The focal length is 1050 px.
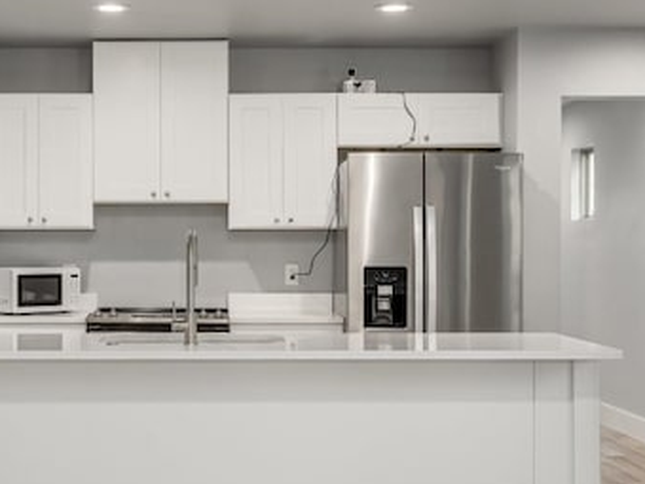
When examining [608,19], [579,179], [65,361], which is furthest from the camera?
[579,179]

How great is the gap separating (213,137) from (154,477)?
7.86ft

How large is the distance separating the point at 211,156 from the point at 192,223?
0.54 meters

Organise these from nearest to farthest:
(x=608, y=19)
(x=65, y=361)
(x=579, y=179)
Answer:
(x=65, y=361) → (x=608, y=19) → (x=579, y=179)

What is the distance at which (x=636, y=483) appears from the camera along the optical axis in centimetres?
556

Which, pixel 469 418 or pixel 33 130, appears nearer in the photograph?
pixel 469 418

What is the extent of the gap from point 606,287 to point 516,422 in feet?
12.2

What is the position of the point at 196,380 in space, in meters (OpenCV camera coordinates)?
(-0.44, 0.49, 3.68)

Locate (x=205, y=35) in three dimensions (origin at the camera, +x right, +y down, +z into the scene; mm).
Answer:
(-621, -1101, 5562)

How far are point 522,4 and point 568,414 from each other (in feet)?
6.91

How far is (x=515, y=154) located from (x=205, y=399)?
2.40 m

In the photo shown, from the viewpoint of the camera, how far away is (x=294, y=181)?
18.7 ft

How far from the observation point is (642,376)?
22.7ft

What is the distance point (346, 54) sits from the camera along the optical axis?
607 centimetres

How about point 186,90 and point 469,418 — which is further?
point 186,90

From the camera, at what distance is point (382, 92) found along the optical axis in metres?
6.10

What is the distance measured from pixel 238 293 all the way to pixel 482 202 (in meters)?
1.53

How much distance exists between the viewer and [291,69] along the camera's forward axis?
6057 mm

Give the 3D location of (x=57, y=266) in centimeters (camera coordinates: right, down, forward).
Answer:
(-151, 14, 590)

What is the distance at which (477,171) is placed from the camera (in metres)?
5.36

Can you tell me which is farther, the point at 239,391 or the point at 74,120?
the point at 74,120

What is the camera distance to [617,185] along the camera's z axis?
7.12 m

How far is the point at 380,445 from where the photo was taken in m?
3.73
